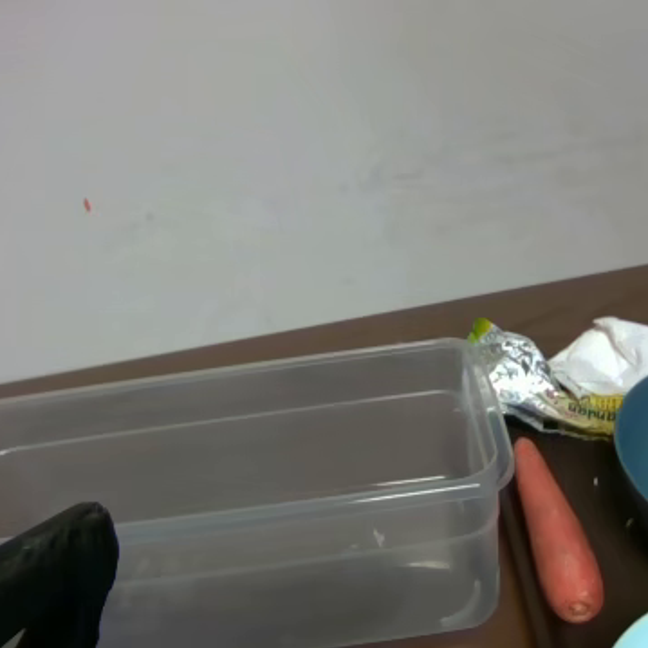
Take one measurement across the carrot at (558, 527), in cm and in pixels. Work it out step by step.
Physical size: about 2.7 cm
Opposite edges: (529, 538), (578, 521)
Size in pixels = sqrt((578 - 529)^2 + (538 - 521)^2) = 52 px
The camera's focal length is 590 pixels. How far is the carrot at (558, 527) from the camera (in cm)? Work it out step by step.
Distance from the camera = focal length * physical size / size in pixels = 590 * 2.7 / 52 = 30.6 cm
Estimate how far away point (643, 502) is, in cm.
27.6
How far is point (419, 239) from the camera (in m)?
0.61
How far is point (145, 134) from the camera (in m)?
0.54
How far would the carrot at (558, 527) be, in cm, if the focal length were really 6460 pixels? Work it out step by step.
Distance from the camera = focal length * physical size / size in pixels = 6460 * 2.7 / 52 = 335.4 cm
